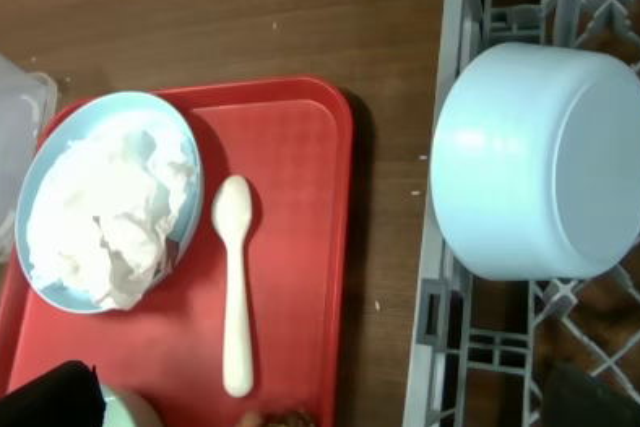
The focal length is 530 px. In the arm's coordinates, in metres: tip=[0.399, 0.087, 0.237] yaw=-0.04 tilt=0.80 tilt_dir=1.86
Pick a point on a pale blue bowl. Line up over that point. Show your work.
Pale blue bowl: at (125, 104)
Going straight down, the gripper lands at: (428, 377)
Offset right in the image ≈ -0.251 m
Offset up in the image ≈ 0.214 m
Image right, in the arm's axes = (cos(yaw), sin(yaw)) = (cos(-0.04), sin(-0.04)) = (0.999, -0.040)
Image up, in the arm's axes = (-sin(yaw), cos(yaw)) = (0.040, 0.999)
Move = offset right × image right + offset up × image up = -0.251 × (0.999, -0.040) + 0.214 × (0.040, 0.999) = (-0.242, 0.224) m
Target = tip + move = (0.399, 0.087) + (-0.242, 0.224) = (0.157, 0.311) m
Distance to move = √((-0.242)² + 0.224²) = 0.330 m
Lined up to begin with (within 0.02 m)? 0.330 ≥ 0.02, so no
